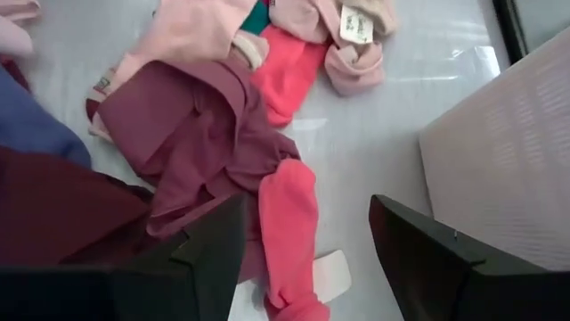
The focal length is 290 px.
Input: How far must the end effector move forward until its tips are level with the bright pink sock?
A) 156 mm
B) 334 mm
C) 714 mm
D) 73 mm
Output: D) 73 mm
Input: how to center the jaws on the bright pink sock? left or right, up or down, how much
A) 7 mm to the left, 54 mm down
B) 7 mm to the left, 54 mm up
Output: A) 7 mm to the left, 54 mm down
